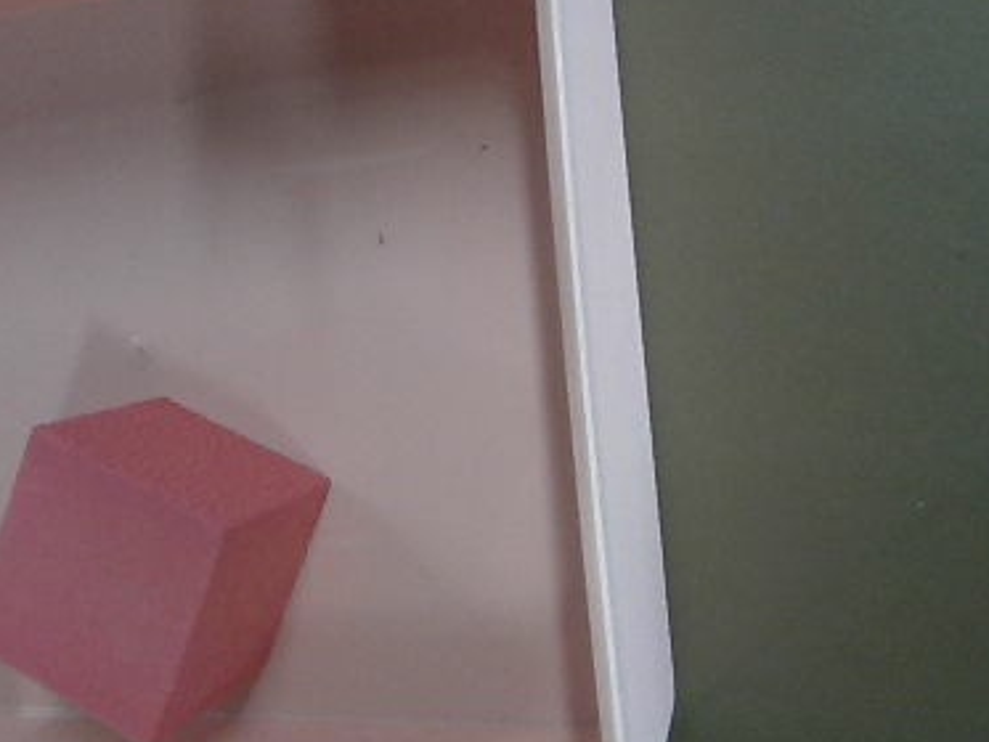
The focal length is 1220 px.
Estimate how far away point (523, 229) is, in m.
0.340
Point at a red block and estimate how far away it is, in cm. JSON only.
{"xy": [152, 544], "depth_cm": 30.6}
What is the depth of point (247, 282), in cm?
36.7
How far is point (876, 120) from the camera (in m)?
0.314
